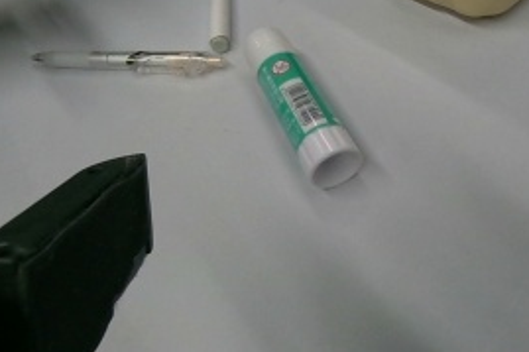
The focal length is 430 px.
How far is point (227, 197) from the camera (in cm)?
20.0
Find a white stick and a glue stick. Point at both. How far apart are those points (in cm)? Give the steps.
White stick: at (219, 20), depth ≈ 27.3 cm
Glue stick: at (329, 154), depth ≈ 17.6 cm
Difference across the image ≈ 10.4 cm
Depth difference = 27.3 − 17.6 = 9.7 cm
Straight-line distance = √(difference across the image² + depth difference²) = √(10.4² + 9.7²) = 14.2 cm
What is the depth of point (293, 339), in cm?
15.6
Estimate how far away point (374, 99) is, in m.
0.218
